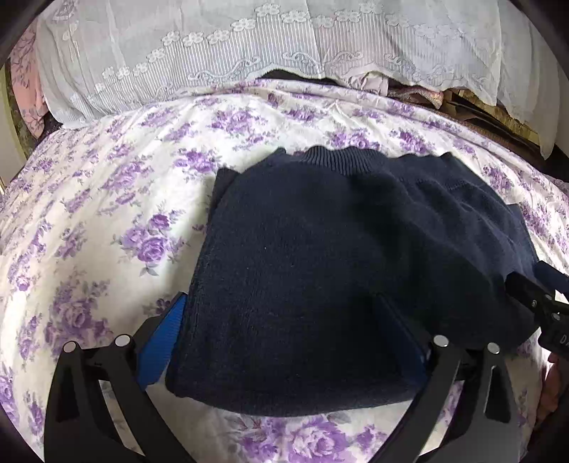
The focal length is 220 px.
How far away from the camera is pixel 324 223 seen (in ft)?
0.43

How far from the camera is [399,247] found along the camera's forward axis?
0.374 ft

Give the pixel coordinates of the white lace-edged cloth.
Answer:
(249, 46)

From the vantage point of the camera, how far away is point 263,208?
137 millimetres

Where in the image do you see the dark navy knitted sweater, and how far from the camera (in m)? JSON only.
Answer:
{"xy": [320, 267], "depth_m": 0.113}

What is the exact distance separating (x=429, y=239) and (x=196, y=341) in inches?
5.43

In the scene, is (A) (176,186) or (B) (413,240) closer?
(B) (413,240)

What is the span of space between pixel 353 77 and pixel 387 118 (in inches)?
8.23

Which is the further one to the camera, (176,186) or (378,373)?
(176,186)

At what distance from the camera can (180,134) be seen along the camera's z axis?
0.23 m

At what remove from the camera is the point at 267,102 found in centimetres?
29.7

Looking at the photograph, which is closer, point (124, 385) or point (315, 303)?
point (124, 385)

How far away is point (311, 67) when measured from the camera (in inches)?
14.63

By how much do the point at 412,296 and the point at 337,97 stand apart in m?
0.32

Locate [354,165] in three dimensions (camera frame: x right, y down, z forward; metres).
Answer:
(0.064, -0.060, 0.178)

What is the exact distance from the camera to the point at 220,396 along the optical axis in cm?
7.3

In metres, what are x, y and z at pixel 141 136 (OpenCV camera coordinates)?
(-0.207, -0.143, 0.250)

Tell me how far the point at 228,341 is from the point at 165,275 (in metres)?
0.07

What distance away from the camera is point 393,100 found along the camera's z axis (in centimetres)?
26.8
